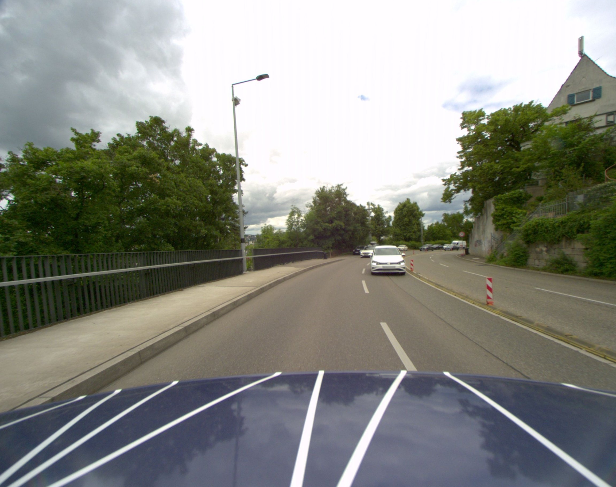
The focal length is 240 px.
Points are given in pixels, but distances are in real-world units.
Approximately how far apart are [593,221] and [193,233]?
19618 millimetres

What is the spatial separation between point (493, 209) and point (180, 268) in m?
23.9

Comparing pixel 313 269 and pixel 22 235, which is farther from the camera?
pixel 313 269

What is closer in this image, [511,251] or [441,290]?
[441,290]

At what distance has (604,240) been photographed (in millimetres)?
8456

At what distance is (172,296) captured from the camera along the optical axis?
26.1ft

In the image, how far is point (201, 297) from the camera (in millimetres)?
7708

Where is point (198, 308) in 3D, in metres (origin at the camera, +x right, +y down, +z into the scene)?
(-2.78, 1.66, 6.36)

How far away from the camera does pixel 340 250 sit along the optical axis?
36.5 metres

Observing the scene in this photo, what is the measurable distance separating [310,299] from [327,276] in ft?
20.7

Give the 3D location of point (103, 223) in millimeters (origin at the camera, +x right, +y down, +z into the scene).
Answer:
(-6324, -608, 7977)

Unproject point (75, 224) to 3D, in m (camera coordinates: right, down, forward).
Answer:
(-8.27, -0.65, 9.23)

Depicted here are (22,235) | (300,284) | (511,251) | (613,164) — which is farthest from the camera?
(613,164)

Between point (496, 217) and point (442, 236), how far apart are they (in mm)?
63112

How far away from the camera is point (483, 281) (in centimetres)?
1080

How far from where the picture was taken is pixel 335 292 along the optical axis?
29.5ft

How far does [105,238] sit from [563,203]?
21.8 m

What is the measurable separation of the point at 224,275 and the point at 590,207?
15902 millimetres

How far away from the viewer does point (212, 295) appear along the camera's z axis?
802cm

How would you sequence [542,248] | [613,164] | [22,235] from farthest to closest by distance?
1. [613,164]
2. [542,248]
3. [22,235]

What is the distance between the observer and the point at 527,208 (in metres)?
18.3

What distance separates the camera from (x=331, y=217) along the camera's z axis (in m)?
33.0

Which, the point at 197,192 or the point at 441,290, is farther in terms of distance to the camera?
the point at 197,192
